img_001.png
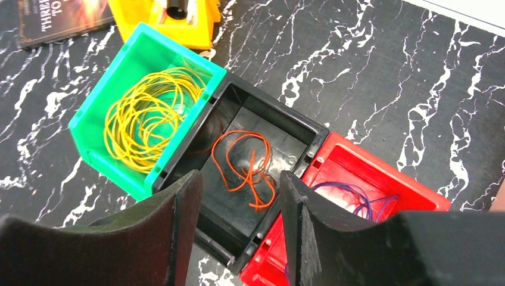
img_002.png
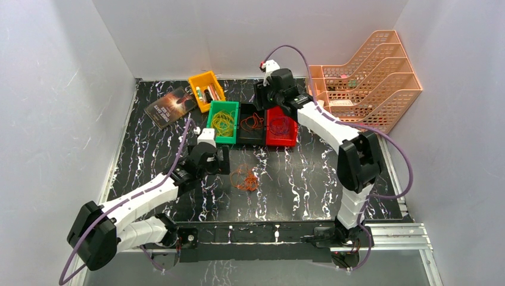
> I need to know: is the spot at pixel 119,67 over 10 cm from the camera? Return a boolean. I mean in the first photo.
True
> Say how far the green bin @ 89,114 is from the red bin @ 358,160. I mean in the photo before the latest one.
~29.0 cm
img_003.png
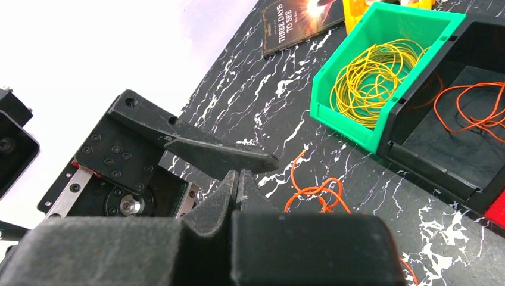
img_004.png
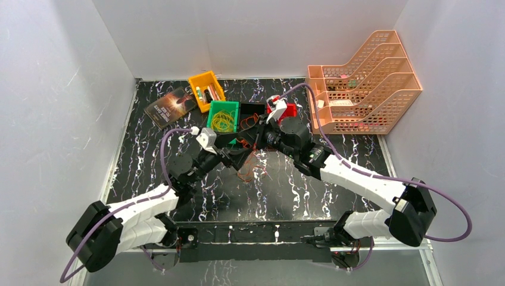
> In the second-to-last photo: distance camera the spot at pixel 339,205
~36.3 cm
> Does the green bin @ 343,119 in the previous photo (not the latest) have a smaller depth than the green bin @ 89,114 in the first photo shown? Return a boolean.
False
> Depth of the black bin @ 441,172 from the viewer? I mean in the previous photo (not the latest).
~27.4 cm
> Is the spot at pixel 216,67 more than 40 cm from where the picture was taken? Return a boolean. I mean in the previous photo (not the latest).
True
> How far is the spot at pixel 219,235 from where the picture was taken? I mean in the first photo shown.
~29.8 cm
